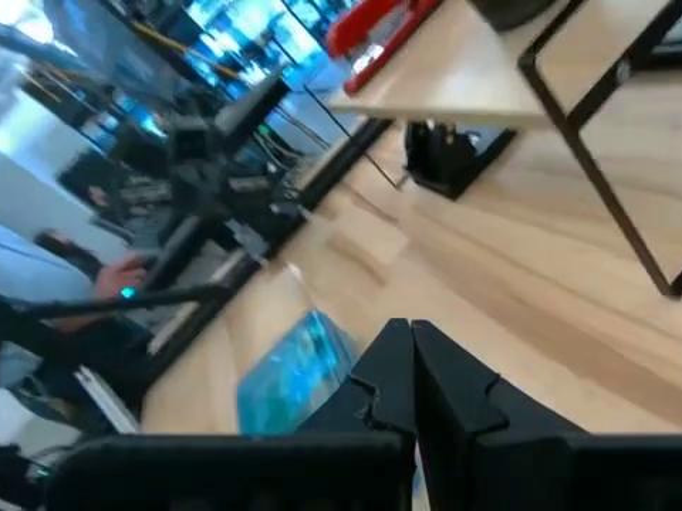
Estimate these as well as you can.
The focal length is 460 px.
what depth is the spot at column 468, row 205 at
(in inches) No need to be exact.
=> Maybe 19 in.
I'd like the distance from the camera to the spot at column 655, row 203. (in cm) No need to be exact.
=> Roughly 31 cm from the viewpoint.
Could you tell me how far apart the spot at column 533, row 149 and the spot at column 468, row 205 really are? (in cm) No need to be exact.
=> ~9 cm
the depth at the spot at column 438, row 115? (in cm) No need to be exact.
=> That's 31 cm.
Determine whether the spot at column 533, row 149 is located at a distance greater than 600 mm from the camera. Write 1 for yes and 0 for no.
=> 0
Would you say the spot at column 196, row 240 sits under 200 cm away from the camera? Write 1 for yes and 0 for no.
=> 1
